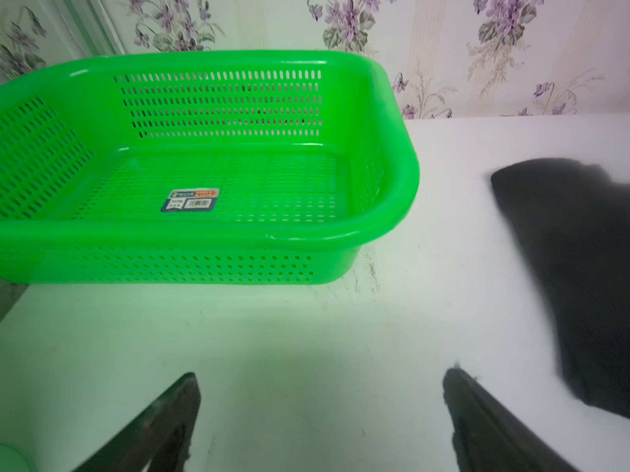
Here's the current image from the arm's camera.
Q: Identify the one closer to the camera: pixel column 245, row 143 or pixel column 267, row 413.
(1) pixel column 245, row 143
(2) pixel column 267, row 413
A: (2)
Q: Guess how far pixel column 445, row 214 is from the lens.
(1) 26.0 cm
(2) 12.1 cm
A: (1)
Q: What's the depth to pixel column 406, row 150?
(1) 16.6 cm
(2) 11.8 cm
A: (1)
